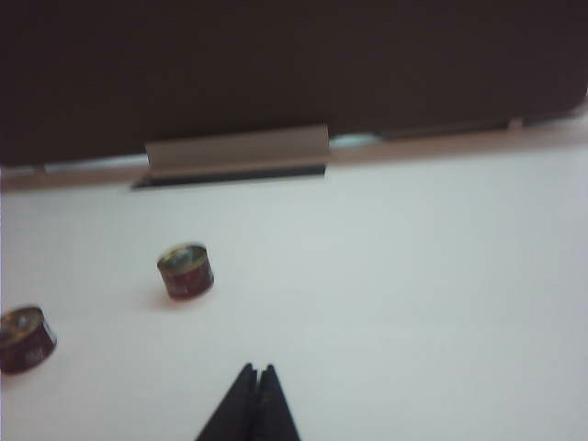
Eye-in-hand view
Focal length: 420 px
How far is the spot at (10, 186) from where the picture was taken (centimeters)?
Close to 93 cm.

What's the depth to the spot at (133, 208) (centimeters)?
Depth: 70 cm.

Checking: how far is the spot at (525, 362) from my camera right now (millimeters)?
Roughly 318 mm.

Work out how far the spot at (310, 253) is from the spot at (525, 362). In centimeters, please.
Just about 25 cm.

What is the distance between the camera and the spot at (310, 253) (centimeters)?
The spot at (310, 253) sits about 50 cm away.

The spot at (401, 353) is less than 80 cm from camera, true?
Yes

